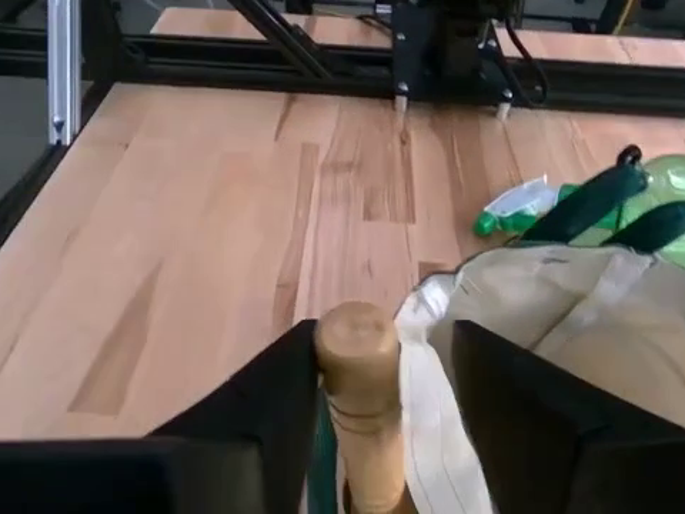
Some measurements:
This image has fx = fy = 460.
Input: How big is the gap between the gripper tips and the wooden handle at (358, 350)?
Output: 2 cm
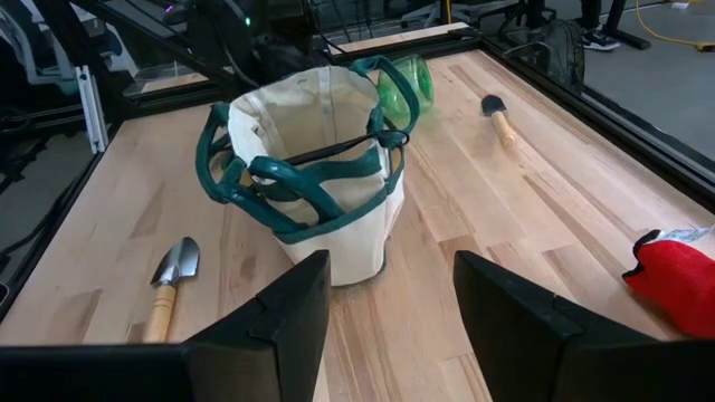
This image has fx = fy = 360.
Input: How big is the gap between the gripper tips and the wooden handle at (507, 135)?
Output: 43 cm
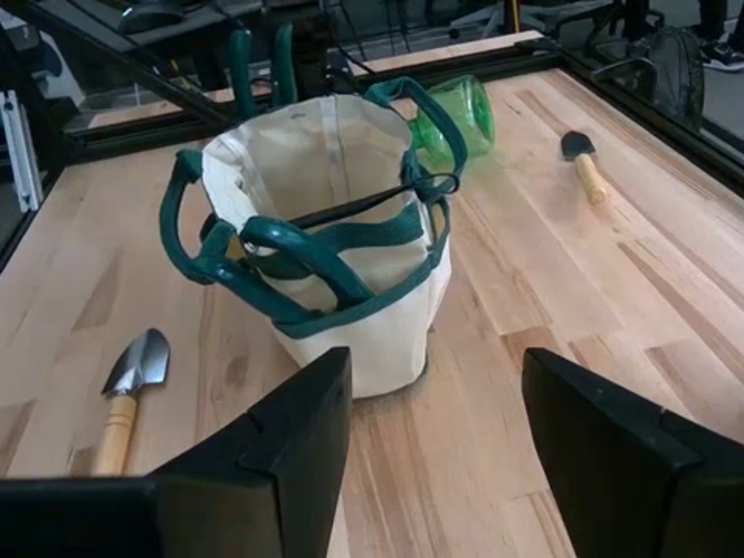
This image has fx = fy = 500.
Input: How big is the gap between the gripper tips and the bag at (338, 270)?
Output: 16 cm
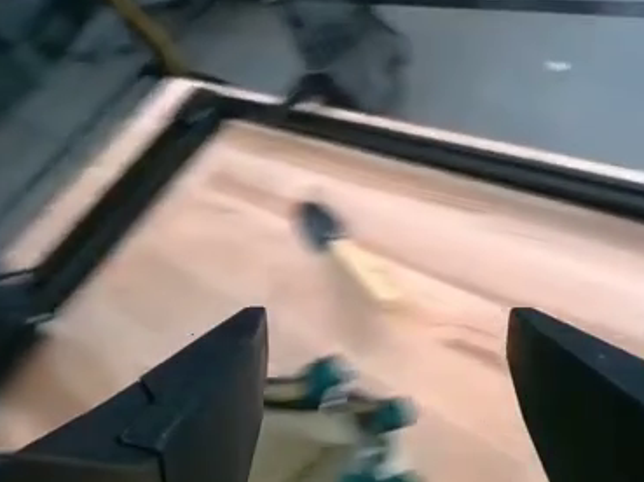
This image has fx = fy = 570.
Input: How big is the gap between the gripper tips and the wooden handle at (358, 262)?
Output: 35 cm
